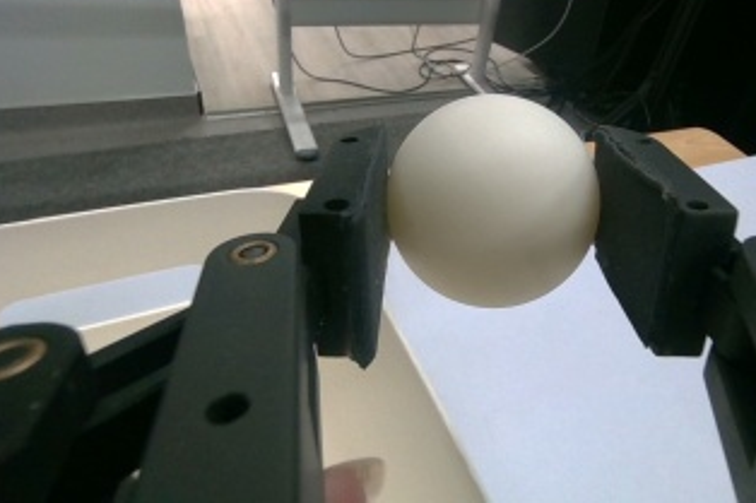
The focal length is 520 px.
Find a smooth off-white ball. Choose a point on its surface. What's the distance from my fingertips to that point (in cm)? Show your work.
Where the fingertips would meet: pixel (480, 191), depth ~ 10.8 cm
Smooth off-white ball: pixel (489, 184), depth ~ 10.2 cm
Ahead = object depth - fingertip depth = 10.2 - 10.8 = -0.6 cm
Right of the fingertips ~ 0.2 cm
Down from the fingertips ~ -0.1 cm
Distance = sqrt(ahead**2 + right**2 + down**2) = sqrt((-0.6)**2 + 0.2**2 + (-0.1)**2) = 0.6 cm
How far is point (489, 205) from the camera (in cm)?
10.2
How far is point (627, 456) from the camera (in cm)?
31.9
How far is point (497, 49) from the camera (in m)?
2.549
